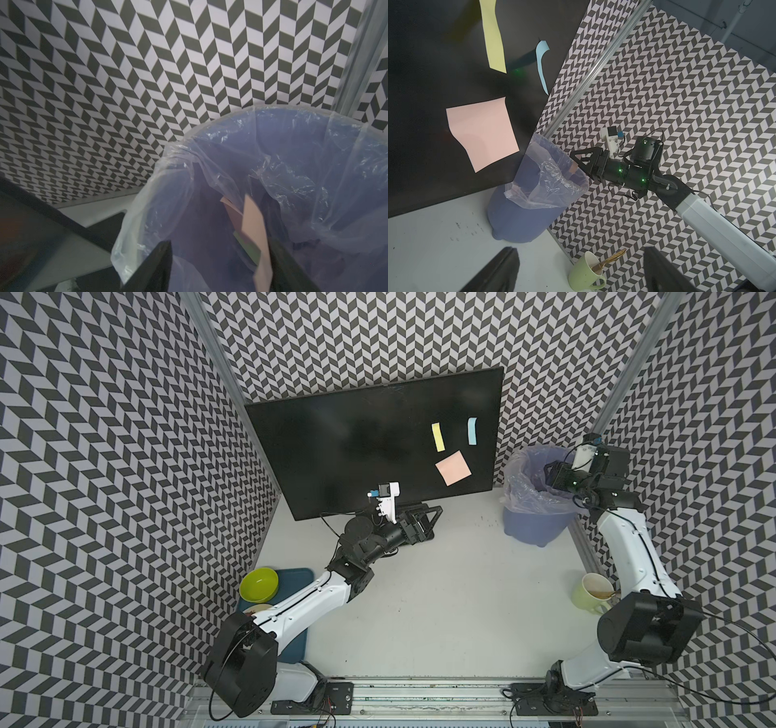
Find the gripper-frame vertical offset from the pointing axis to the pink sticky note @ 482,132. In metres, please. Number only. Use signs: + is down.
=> -0.018
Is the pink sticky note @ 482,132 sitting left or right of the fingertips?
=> left
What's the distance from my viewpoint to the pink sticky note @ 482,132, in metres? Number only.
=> 0.210
